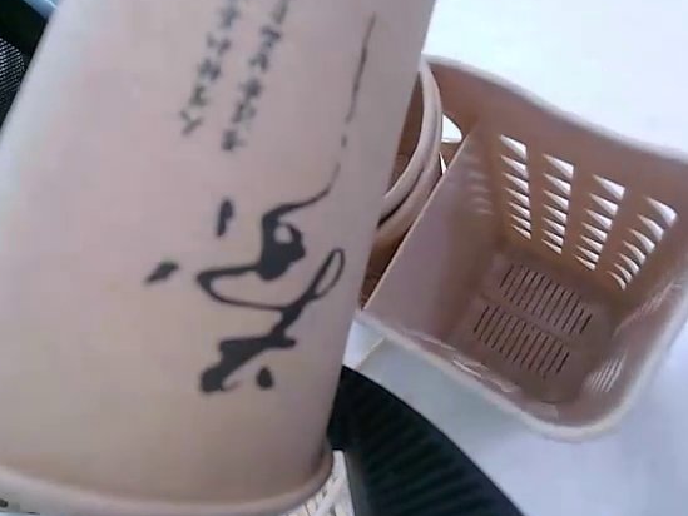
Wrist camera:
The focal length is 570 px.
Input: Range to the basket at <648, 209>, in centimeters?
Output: 17 cm.
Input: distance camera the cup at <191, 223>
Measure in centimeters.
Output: 11 cm.
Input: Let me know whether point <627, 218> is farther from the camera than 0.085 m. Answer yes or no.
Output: Yes.
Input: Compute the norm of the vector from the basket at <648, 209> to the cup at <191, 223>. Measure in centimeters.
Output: 14 cm.
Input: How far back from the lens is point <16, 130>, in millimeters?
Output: 113 mm.
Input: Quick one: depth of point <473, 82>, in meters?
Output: 0.16 m.
